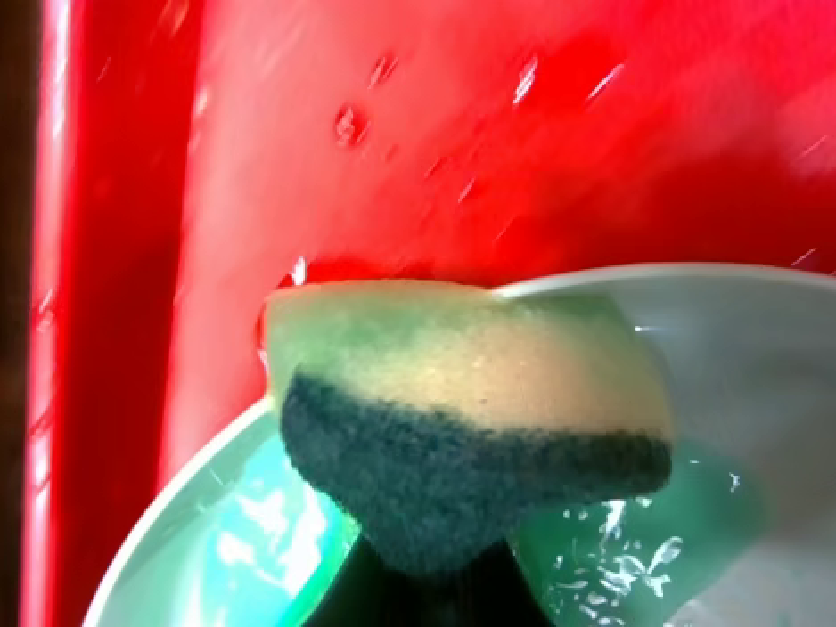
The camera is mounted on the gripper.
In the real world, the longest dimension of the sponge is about 0.060 m.
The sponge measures 0.039 m across.
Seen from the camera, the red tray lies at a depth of 0.087 m.
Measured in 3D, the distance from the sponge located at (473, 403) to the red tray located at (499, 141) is 0.040 m.
